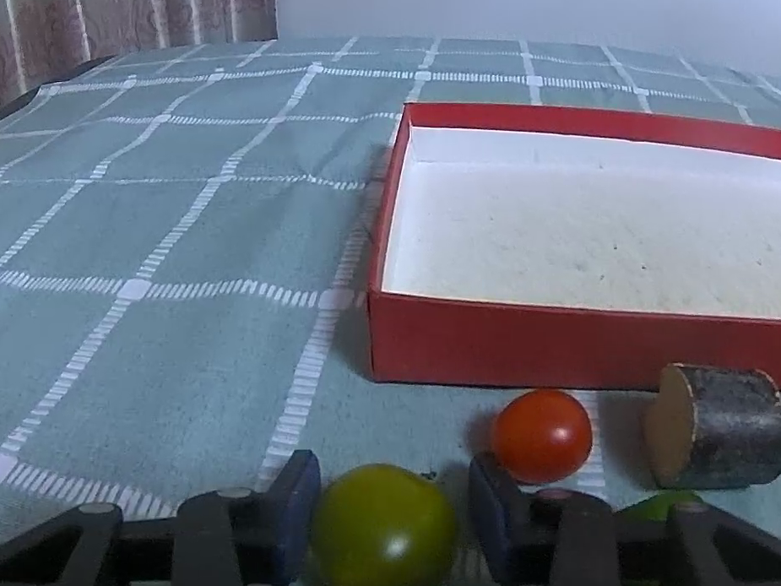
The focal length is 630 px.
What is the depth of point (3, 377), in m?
0.200
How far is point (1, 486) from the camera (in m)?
0.157
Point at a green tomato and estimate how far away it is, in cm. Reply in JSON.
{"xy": [383, 536], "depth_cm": 12.2}
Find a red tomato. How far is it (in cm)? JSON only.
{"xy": [542, 436], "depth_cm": 16.0}
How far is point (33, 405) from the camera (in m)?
0.189
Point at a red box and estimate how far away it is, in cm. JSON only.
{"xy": [584, 355], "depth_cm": 18.2}
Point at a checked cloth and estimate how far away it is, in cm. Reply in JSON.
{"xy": [78, 304], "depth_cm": 23.9}
